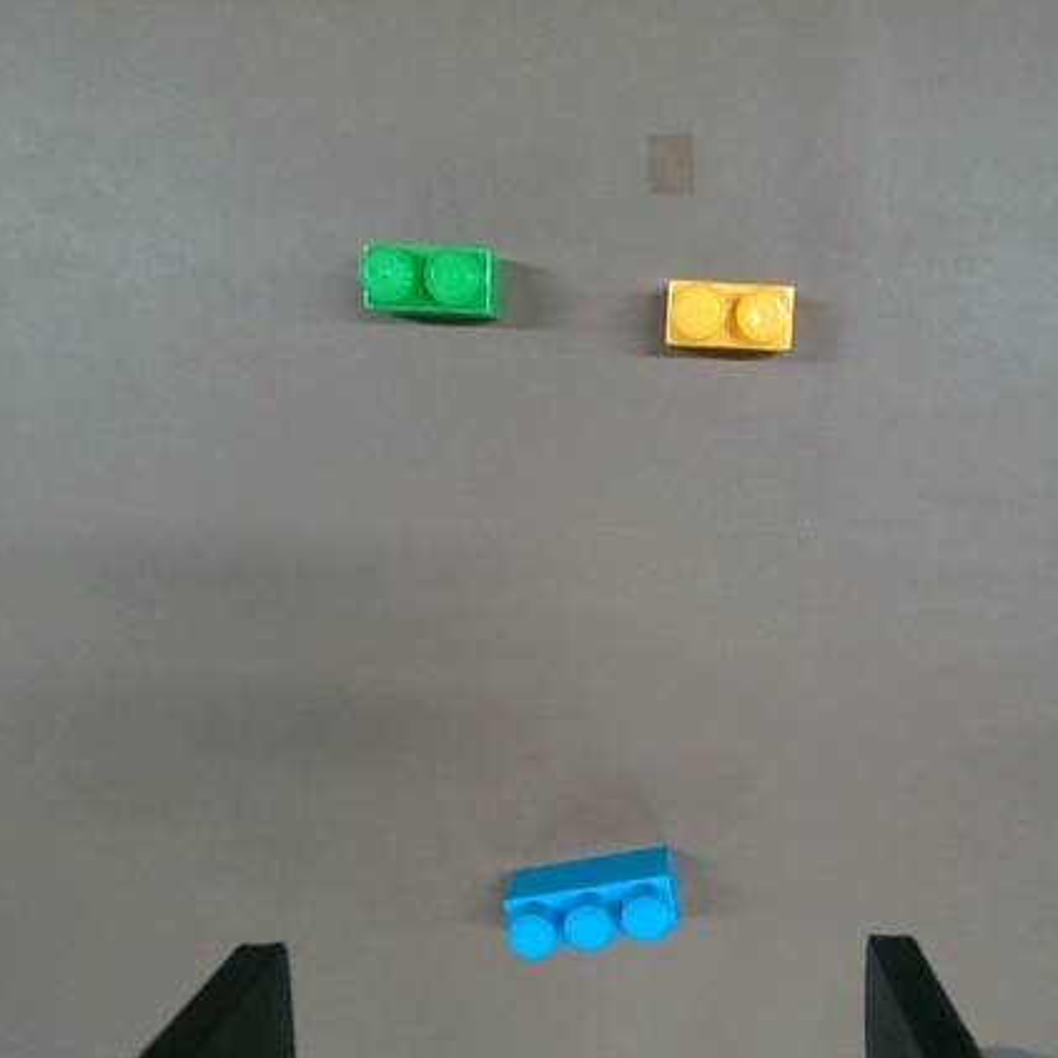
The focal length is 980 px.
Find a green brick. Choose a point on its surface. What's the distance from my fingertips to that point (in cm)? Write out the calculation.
Where the fingertips would meet: pixel (583, 957), depth ≈ 16.4 cm
Green brick: pixel (427, 284), depth ≈ 47.2 cm
Ahead = object depth - fingertip depth = 47.2 - 16.4 = 30.8 cm
Right of the fingertips ≈ -9.5 cm
Down from the fingertips ≈ -21.1 cm
Total distance = √(ahead² + right² + down²) = √(30.8² + (-9.5)² + (-21.1)²) = 38.5 cm
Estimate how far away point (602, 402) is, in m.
0.524
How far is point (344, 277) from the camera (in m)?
0.512
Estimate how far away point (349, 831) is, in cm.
57.3
